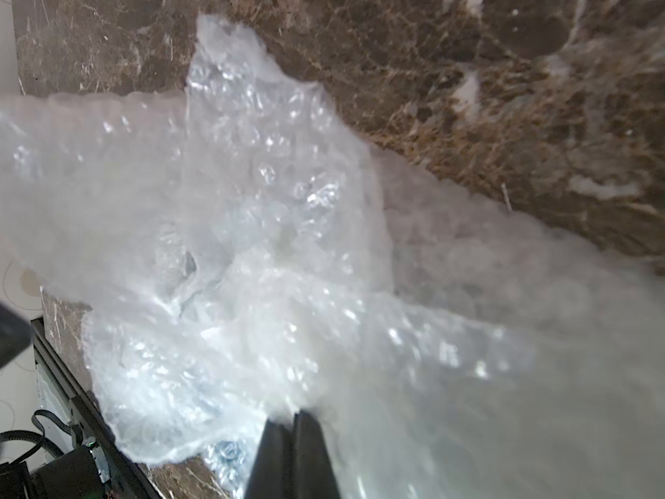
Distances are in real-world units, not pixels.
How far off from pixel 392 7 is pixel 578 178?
0.084 m

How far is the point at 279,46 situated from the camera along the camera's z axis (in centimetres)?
16.8

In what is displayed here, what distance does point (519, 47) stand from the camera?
11.6 cm

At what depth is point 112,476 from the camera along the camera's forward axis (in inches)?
15.13

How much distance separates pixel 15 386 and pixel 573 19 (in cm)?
82.1

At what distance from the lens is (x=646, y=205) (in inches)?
4.24

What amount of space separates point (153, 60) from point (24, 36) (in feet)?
1.068

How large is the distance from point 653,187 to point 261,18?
0.164 meters

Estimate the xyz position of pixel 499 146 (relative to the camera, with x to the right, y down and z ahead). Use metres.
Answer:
(0.054, -0.032, 0.124)

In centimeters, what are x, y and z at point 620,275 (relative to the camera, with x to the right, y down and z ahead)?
(8.1, 0.6, 11.5)

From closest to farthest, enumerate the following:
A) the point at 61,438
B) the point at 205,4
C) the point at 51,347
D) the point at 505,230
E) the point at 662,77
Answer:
the point at 662,77 < the point at 505,230 < the point at 205,4 < the point at 61,438 < the point at 51,347

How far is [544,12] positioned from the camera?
0.111 metres

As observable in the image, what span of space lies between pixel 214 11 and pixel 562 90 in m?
0.174

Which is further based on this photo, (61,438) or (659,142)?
(61,438)

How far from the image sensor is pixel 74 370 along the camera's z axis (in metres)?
0.462

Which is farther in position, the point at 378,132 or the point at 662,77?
the point at 378,132

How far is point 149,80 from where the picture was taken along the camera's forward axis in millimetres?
240

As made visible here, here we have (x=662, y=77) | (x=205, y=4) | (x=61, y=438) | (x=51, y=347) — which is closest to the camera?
(x=662, y=77)

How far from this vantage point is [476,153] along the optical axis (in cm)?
12.9

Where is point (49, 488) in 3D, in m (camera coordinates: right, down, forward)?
(-0.296, 0.233, 0.361)

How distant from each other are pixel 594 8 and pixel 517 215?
0.057m

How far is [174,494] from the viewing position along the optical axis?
1.056ft
